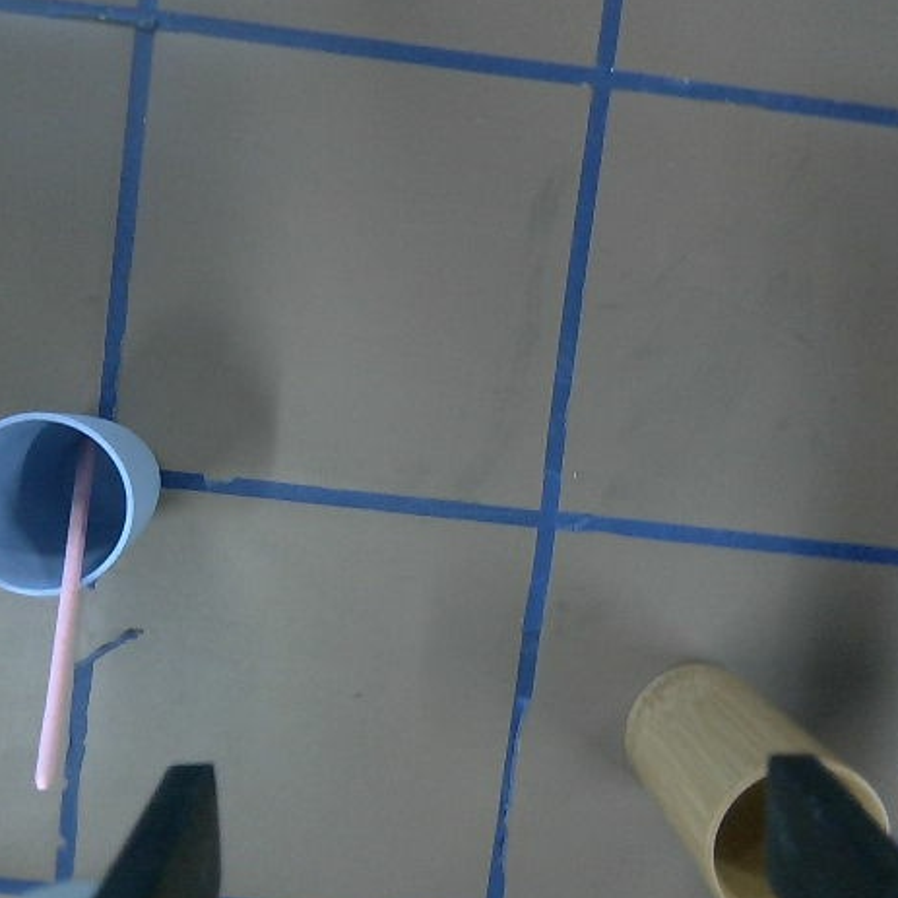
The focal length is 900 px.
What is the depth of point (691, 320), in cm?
49.6
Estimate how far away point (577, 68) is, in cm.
48.1
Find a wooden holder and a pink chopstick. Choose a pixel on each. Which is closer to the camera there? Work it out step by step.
Wooden holder: at (706, 734), depth ≈ 43.2 cm
Pink chopstick: at (51, 753), depth ≈ 38.4 cm
Compare the depths: 38.4 < 43.2
Closer: pink chopstick
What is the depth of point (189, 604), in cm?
49.7
